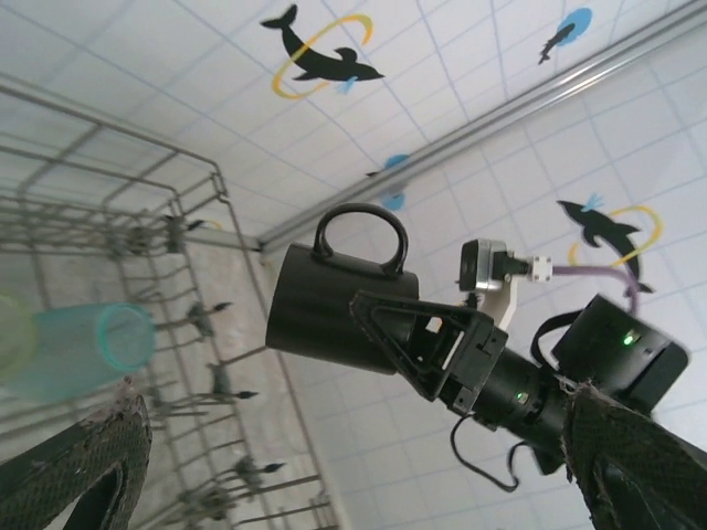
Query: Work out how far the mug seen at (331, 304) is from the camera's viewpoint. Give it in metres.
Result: About 0.289 m.
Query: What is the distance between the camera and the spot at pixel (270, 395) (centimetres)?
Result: About 68.2 cm.
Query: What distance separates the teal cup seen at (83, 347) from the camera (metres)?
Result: About 0.323 m.
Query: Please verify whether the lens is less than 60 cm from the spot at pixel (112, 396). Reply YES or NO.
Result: YES.
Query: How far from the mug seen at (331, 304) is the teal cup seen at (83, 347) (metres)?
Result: About 0.195 m.
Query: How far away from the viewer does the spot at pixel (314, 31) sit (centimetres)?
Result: About 42.0 cm.
